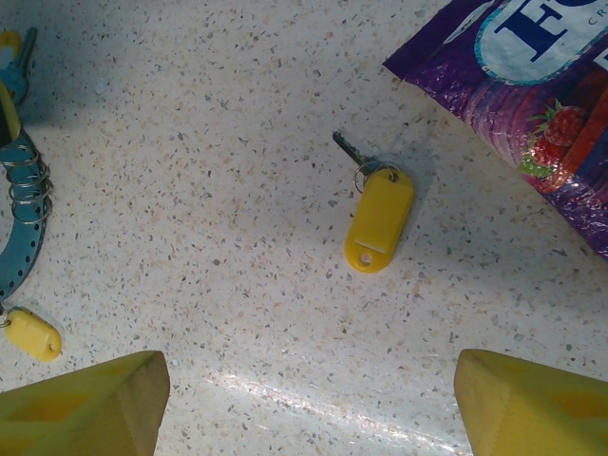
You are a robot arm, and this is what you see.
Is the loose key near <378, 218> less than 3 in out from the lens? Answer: no
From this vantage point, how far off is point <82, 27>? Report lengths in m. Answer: 0.237
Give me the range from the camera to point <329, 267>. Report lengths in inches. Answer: 7.0
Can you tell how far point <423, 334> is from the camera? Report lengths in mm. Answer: 164
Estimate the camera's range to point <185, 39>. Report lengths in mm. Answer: 210
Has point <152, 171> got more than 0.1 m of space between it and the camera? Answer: yes
